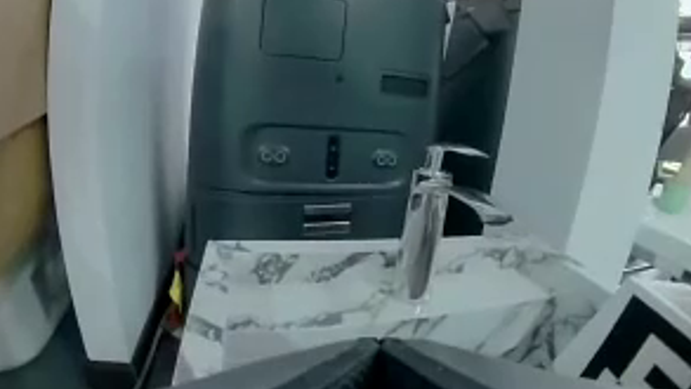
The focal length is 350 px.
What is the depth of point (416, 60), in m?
0.737
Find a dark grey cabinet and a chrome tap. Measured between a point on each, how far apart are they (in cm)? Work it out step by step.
Dark grey cabinet: at (319, 81), depth: about 66.3 cm
Chrome tap: at (423, 229), depth: about 36.1 cm
Difference in the image plane: about 28.2 cm
Depth difference = 66.3 - 36.1 = 30.2 cm
Total distance = sqrt(difference in the image plane^2 + depth difference^2) = sqrt(28.2^2 + 30.2^2) = 41.3 cm
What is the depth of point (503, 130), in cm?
73.7
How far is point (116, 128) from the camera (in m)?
0.571
